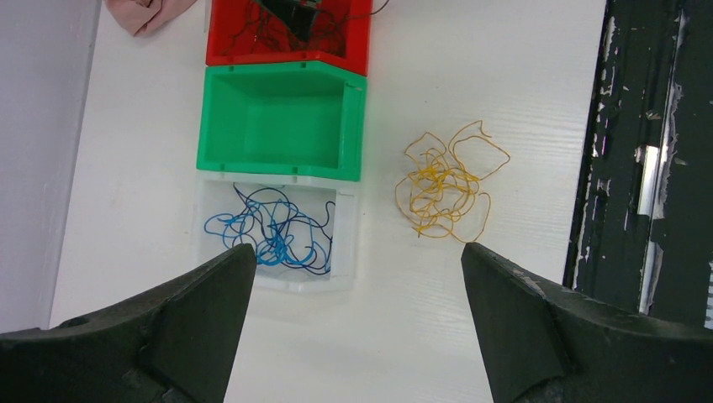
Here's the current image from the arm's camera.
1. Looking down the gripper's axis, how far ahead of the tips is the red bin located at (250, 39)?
371 millimeters
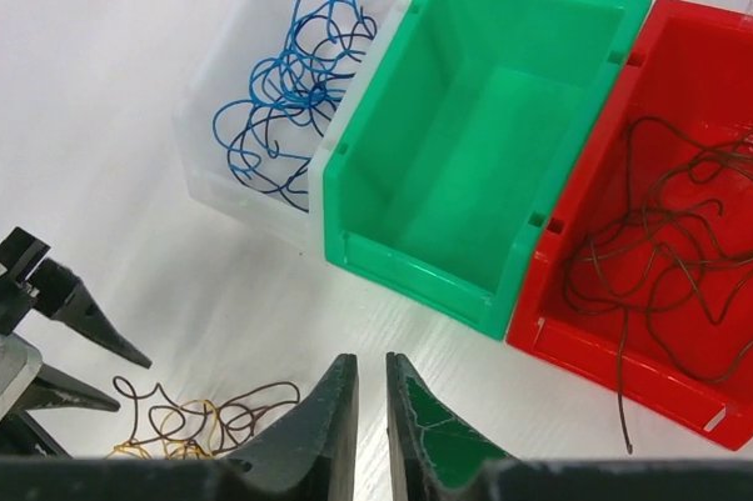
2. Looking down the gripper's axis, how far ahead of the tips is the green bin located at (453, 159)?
218 millimeters
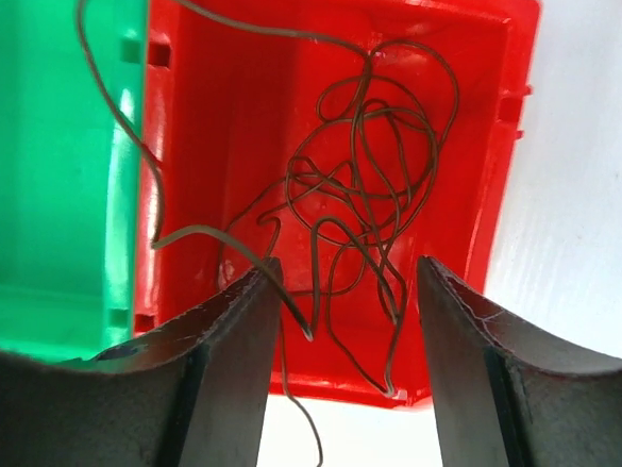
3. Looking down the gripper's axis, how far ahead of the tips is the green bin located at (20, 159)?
78 millimeters
